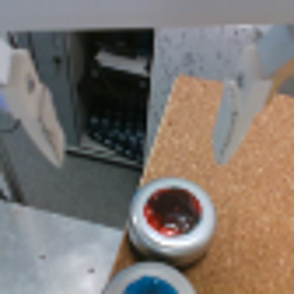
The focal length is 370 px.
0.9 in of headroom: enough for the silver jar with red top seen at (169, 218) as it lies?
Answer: No.
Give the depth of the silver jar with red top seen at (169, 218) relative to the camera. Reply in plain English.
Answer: Maybe 10.8 in.
